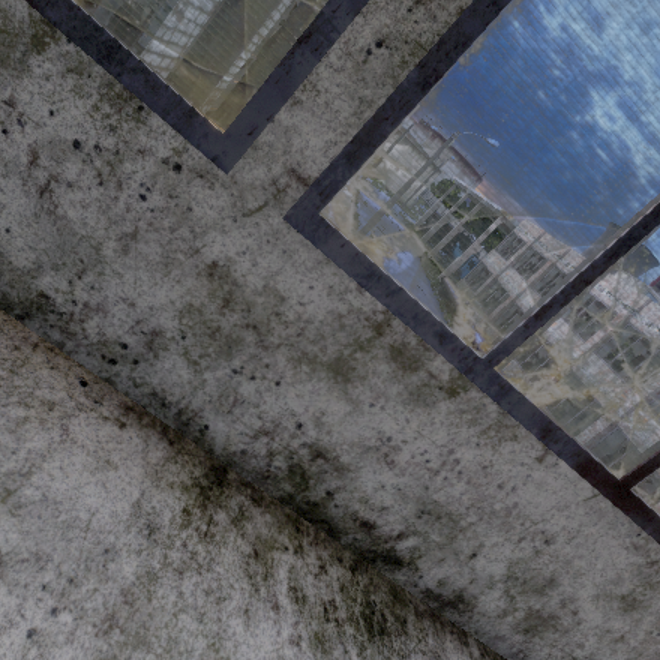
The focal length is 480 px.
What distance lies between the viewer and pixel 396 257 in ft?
119

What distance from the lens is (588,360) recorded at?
22947mm

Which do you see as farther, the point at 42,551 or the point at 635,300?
the point at 635,300

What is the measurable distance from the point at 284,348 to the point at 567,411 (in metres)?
35.9

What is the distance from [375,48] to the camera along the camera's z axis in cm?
115

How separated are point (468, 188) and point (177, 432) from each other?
171 ft

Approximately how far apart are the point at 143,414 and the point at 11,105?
3.19 ft

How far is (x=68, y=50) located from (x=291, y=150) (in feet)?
2.02

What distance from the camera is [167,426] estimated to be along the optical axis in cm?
168

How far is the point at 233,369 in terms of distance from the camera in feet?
5.19

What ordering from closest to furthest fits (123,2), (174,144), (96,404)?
(174,144)
(96,404)
(123,2)

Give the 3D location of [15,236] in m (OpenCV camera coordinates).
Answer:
(-0.91, -0.28, 1.43)

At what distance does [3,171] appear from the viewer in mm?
1348

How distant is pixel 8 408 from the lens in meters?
1.34

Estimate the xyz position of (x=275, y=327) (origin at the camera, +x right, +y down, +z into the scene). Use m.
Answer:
(-0.16, -0.02, 1.51)

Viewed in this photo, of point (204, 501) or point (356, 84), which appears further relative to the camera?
point (204, 501)

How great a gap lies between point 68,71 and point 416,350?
124 cm

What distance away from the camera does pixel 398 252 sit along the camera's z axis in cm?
3838

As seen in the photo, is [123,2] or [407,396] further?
[123,2]

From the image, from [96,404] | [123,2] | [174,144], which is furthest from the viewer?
[123,2]

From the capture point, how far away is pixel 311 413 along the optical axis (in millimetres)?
1637

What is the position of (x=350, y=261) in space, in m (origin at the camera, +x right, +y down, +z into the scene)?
(0.06, -0.21, 1.40)

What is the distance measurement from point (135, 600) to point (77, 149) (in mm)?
1156
